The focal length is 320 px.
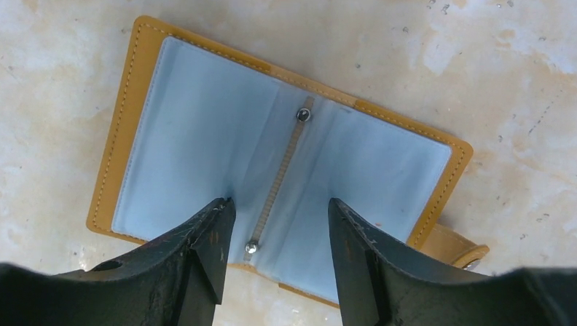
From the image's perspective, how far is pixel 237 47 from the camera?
0.145 m

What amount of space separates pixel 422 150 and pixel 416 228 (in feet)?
0.133

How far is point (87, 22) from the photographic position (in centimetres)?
14.3

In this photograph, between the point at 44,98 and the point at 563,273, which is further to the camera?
the point at 44,98

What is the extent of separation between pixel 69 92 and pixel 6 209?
7.5cm

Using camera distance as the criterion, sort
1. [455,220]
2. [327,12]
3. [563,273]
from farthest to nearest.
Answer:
[455,220]
[327,12]
[563,273]

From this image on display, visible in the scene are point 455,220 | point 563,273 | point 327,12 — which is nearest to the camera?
point 563,273

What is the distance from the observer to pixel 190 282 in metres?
0.087

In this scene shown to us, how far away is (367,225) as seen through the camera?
0.106 meters

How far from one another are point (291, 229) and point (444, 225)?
0.261 ft

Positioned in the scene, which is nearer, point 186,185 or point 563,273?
point 563,273

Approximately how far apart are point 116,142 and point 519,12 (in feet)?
0.646

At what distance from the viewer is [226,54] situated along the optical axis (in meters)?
0.144

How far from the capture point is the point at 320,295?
17.0cm

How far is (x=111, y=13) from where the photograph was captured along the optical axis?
0.142 metres

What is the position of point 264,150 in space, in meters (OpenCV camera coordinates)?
(-0.012, -0.006, 0.151)

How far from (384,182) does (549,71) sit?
0.301 feet

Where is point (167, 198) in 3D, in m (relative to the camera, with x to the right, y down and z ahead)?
(-0.060, 0.018, 0.157)

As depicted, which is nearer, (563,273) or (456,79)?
(563,273)

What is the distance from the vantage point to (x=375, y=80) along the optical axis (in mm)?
147

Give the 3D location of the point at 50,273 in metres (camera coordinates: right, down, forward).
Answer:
(-0.138, 0.064, 0.179)

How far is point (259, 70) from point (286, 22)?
0.024m

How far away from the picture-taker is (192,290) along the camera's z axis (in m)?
0.089
